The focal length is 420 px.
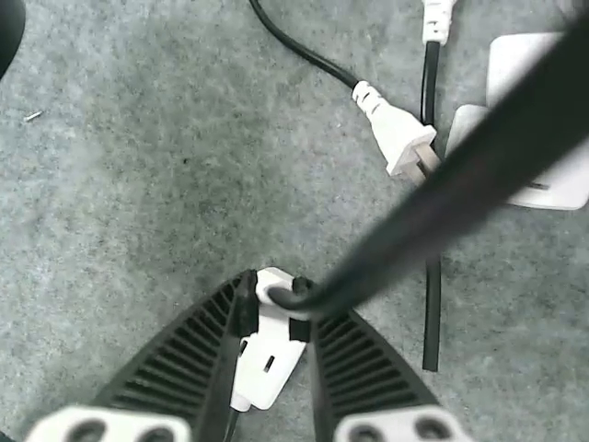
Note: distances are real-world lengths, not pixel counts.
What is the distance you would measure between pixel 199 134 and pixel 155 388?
131mm

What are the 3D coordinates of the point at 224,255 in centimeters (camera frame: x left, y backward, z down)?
(3.0, -18.8, 1.7)

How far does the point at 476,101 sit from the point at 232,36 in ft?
0.358

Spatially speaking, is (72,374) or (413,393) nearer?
(413,393)

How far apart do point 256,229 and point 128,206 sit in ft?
0.212

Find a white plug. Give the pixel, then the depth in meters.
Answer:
(262,354), 0.171 meters

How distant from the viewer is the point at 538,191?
0.151 metres

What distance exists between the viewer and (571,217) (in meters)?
0.158

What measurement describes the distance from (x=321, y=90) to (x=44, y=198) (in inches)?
5.76

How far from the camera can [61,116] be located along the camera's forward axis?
0.684ft

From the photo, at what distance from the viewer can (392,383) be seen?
0.286 ft

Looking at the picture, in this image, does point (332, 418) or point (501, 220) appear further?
point (501, 220)

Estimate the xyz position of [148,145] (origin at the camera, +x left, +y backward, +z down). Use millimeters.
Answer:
(67, -198, -34)

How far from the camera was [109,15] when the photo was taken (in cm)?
20.4

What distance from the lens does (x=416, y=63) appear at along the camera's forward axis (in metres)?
0.172

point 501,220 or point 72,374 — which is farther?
point 72,374

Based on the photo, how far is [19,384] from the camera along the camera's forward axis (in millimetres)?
208

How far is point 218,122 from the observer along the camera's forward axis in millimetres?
191
